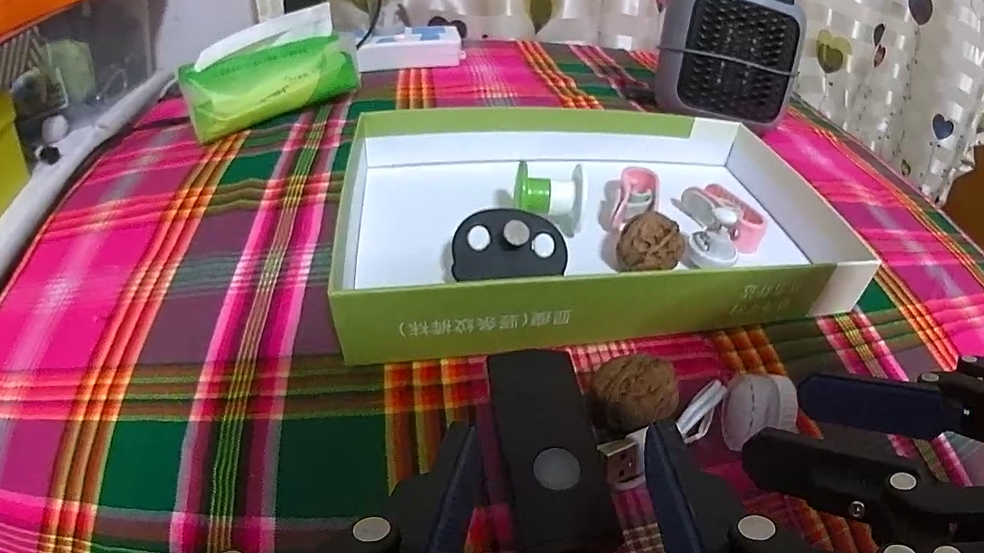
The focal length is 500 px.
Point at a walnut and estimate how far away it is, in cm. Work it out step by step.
Location: (653, 242)
Endpoints: (617, 240), (685, 240)
Size in pixels = 685 - 617 = 68 px
Real size ≈ 3.0 cm
Distance from the camera = focal length * real size / size in pixels = 500 * 3.0 / 68 = 22.1 cm
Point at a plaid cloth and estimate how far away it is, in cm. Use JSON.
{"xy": [159, 405], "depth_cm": 13.6}
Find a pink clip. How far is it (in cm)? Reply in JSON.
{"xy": [640, 187], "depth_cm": 25.7}
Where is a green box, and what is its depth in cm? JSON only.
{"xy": [417, 173], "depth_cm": 26.1}
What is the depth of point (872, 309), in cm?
23.6
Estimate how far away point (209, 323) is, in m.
0.168
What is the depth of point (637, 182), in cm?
25.7
